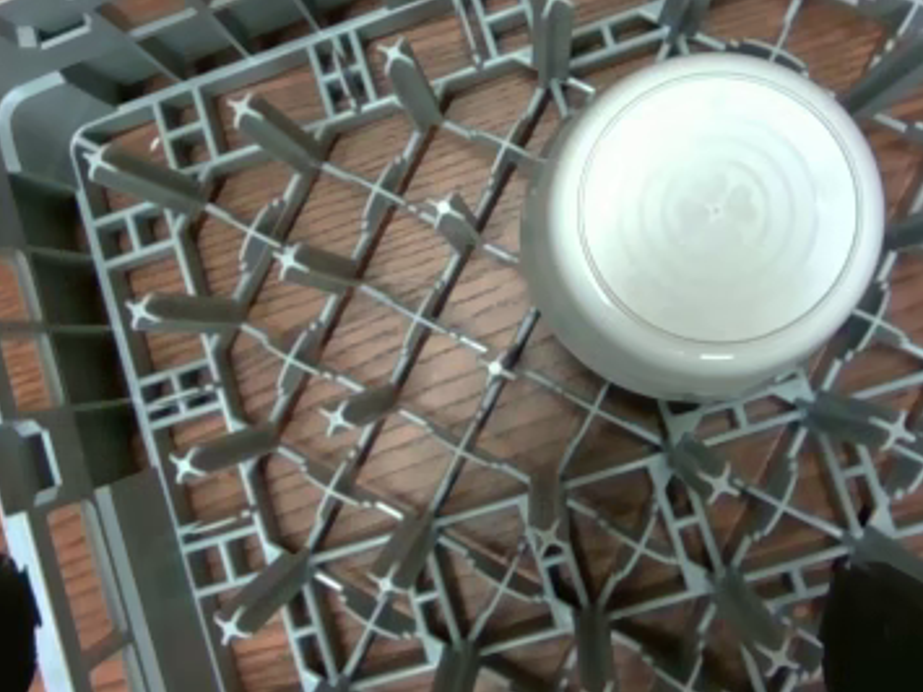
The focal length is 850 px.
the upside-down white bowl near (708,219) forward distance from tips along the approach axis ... 167 millimeters
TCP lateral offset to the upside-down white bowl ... Right: 83 millimeters
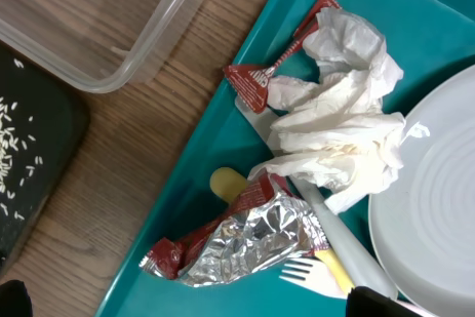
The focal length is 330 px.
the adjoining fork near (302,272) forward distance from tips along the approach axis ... 123 millimeters
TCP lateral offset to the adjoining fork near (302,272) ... Right: 85 millimeters
